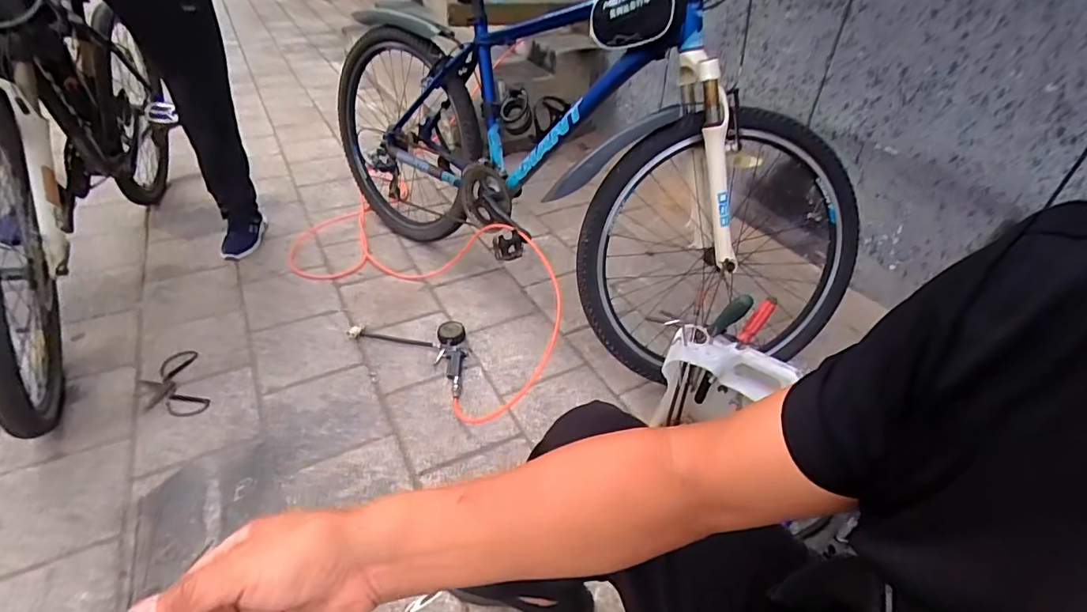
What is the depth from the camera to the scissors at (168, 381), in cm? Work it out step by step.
Edge pixels: (146, 411), (203, 397)
Physical size parallel to the image plane: about 14.0 cm
Size in pixels = sqrt((203 - 146)^2 + (411 - 397)^2) = 59 px
Focal length: about 530 px
Depth = focal length * physical size / size in pixels = 530 * 14.0 / 59 = 125.8 cm
